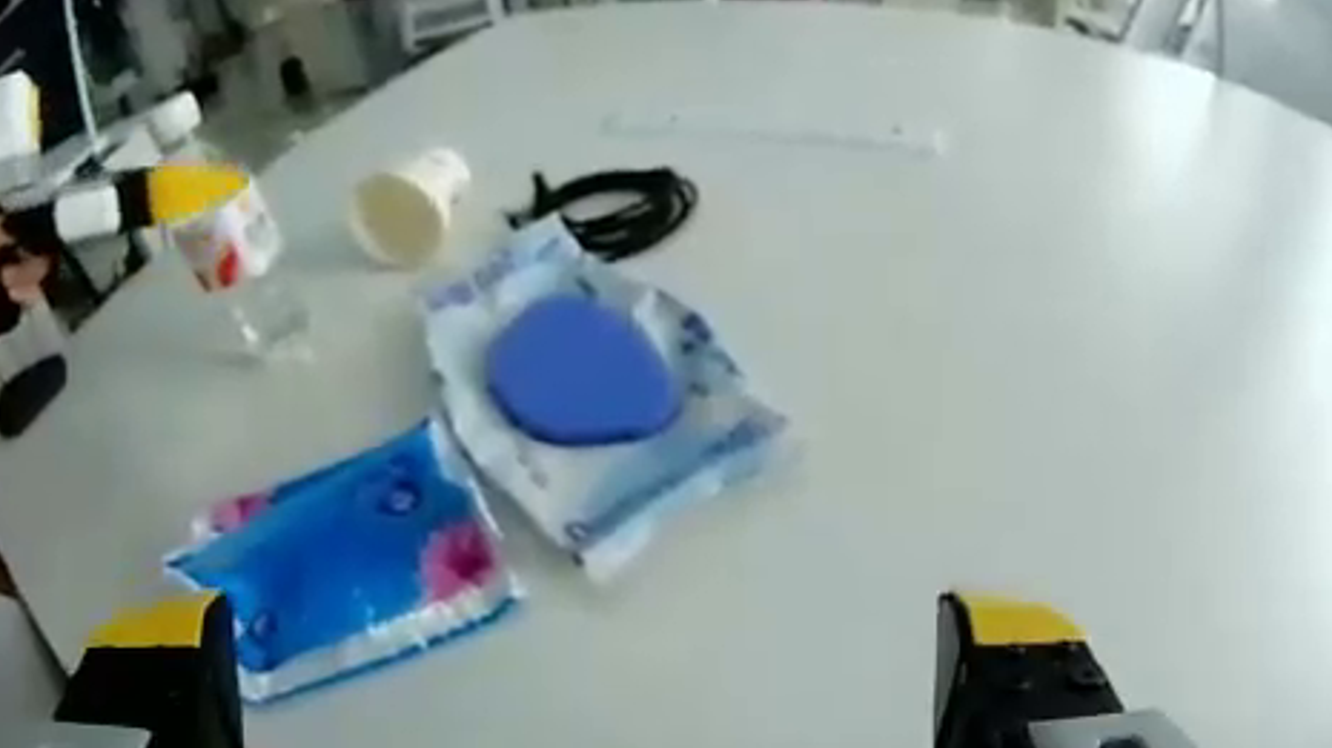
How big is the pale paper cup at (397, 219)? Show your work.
True span ≈ 8.6 cm
Opposite edges: (379, 262), (427, 149)
Apparent span = sqrt((427 - 379)^2 + (262 - 149)^2) = 123 px
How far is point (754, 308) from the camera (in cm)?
30.9
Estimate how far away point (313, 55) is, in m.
4.002
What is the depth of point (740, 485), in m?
0.230
